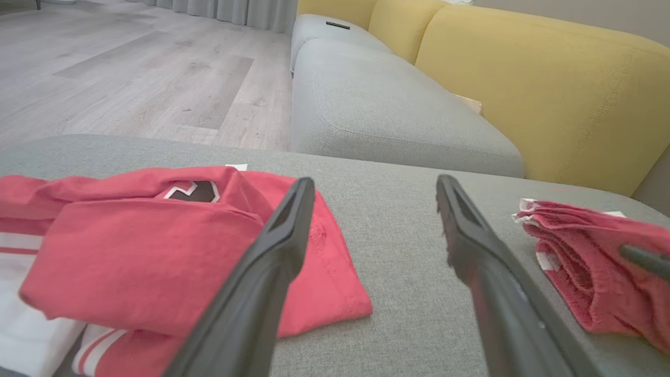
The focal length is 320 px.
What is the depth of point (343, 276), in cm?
24.4
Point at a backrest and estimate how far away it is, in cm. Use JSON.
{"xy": [583, 89], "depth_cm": 73.2}
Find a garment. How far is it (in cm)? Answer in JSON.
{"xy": [623, 301], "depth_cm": 26.0}
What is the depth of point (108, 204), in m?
0.170
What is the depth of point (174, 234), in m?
0.178
